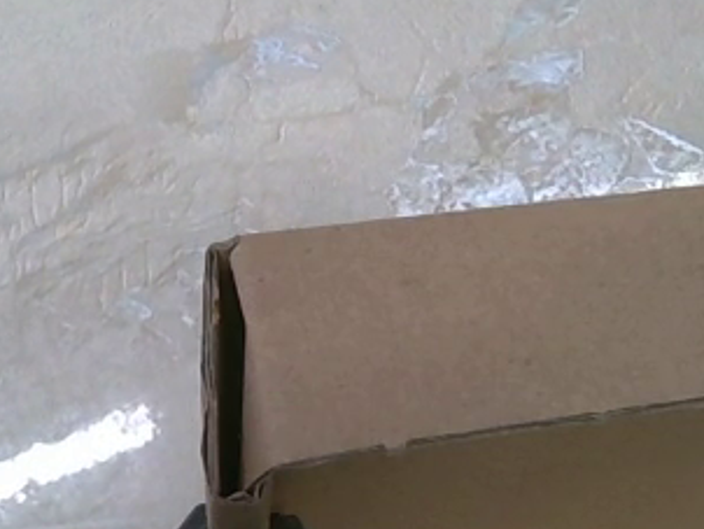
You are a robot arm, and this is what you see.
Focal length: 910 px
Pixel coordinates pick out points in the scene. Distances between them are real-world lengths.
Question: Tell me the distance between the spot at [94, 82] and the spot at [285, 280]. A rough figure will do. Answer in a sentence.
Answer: The spot at [94, 82] and the spot at [285, 280] sit about 19 centimetres from each other.

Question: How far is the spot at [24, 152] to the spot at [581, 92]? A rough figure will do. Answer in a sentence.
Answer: The real-world distance between the spot at [24, 152] and the spot at [581, 92] is approximately 16 centimetres.

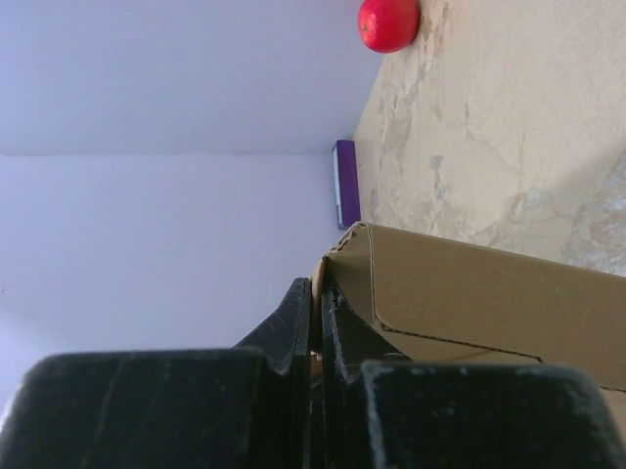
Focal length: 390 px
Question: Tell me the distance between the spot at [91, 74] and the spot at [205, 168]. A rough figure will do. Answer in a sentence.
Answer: The spot at [91, 74] and the spot at [205, 168] sit about 28 centimetres from each other.

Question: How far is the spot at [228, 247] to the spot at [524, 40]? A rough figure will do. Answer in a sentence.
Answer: The real-world distance between the spot at [228, 247] and the spot at [524, 40] is approximately 63 centimetres.

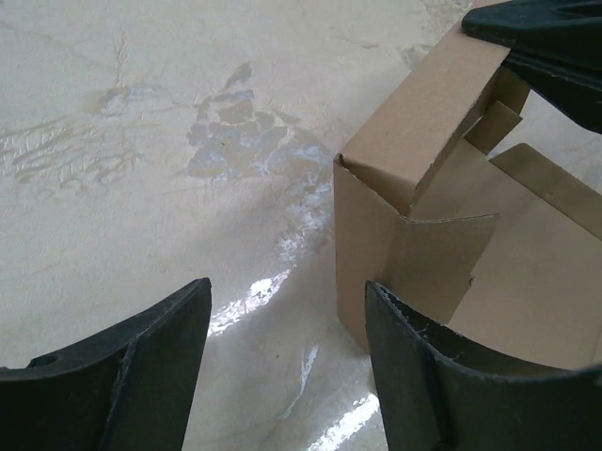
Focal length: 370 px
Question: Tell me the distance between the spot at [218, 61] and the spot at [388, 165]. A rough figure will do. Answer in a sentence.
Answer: The spot at [218, 61] and the spot at [388, 165] sit about 23 centimetres from each other.

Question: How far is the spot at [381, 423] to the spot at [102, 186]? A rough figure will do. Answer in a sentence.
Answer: The real-world distance between the spot at [381, 423] and the spot at [102, 186] is approximately 22 centimetres.

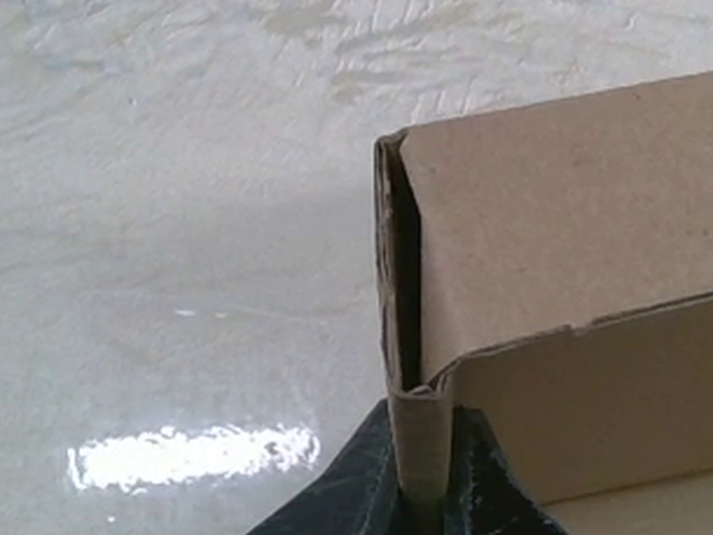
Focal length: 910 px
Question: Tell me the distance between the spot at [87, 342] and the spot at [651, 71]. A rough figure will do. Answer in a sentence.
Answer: The spot at [87, 342] and the spot at [651, 71] sit about 17 centimetres from each other.

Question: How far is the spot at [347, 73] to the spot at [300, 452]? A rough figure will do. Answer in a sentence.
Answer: The real-world distance between the spot at [347, 73] and the spot at [300, 452] is approximately 10 centimetres.

